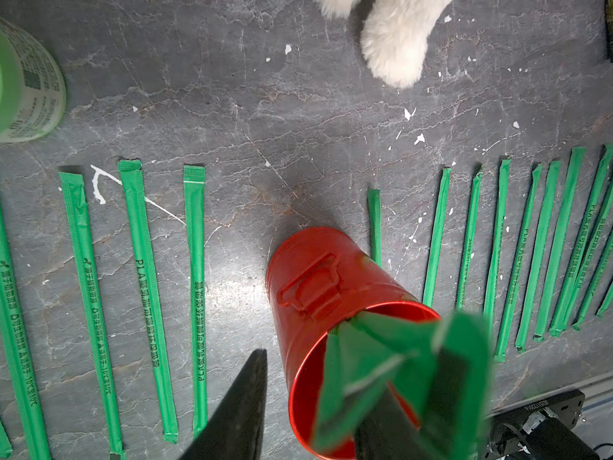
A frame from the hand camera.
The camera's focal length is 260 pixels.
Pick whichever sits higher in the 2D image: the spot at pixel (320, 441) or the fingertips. The fingertips.
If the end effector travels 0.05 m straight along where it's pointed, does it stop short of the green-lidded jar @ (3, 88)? Yes.
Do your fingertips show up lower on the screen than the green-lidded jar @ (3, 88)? Yes.
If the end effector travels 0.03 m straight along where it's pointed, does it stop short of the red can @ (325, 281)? Yes.
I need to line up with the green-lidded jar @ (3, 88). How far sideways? Left: 0.137 m.
